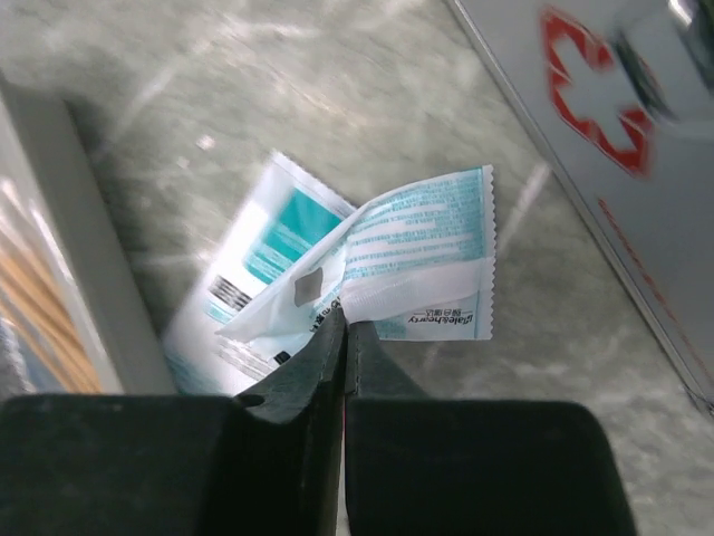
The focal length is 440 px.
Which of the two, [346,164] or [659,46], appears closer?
[659,46]

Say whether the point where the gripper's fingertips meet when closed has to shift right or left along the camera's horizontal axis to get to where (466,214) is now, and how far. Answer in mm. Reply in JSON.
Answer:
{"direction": "right", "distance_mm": 37}

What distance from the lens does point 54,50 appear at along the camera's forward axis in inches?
5.43

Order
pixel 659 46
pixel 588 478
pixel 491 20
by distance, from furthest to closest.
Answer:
pixel 491 20, pixel 659 46, pixel 588 478

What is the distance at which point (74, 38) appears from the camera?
0.450 ft

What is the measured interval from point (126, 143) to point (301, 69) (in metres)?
0.063

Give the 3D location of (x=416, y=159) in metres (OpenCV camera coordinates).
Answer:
(0.016, -0.034, 0.141)

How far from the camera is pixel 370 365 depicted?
3.73 inches

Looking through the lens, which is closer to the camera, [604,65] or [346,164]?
[604,65]

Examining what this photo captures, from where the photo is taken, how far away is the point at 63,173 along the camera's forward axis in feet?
0.411

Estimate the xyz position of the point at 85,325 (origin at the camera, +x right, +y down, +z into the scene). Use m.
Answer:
(-0.076, 0.016, 0.119)

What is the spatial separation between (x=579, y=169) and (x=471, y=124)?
0.118 ft

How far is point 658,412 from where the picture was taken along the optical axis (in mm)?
156

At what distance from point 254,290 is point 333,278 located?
2.7 centimetres

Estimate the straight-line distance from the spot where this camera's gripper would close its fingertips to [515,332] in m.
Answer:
0.058

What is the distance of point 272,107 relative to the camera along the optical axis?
13.9 cm

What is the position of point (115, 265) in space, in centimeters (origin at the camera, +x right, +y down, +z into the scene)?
(-8.0, 0.0, 14.0)

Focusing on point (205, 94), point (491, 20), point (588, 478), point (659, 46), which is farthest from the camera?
point (205, 94)

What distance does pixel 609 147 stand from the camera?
0.324 feet

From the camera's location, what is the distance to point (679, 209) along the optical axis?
0.089m

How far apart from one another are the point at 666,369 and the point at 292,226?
0.455 ft

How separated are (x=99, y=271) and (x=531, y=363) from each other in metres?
0.143

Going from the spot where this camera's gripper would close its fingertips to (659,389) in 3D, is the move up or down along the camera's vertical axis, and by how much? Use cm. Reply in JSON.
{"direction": "down", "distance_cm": 2.5}

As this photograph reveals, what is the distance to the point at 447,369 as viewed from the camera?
0.508 feet

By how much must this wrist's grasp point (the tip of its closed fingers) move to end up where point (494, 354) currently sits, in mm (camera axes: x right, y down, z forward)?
(51, 13, 4)

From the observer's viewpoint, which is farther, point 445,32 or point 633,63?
point 445,32

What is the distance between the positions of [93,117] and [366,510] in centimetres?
15.7
